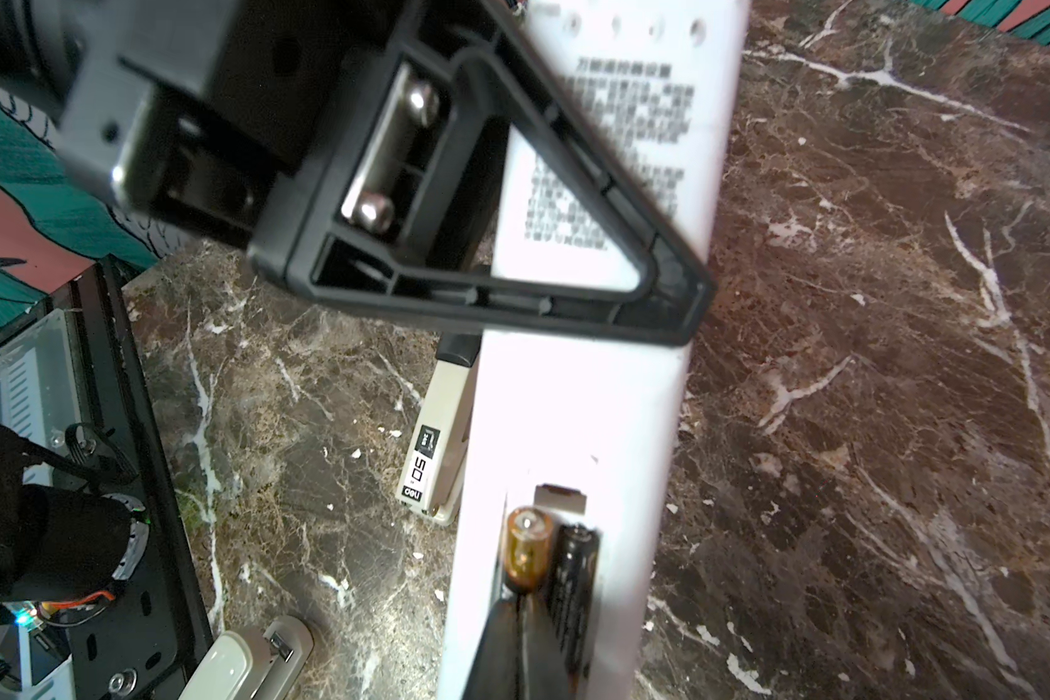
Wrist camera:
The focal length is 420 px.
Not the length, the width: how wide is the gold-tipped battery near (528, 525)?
1.1 cm
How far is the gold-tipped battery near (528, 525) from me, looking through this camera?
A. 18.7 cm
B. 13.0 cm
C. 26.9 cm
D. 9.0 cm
D.
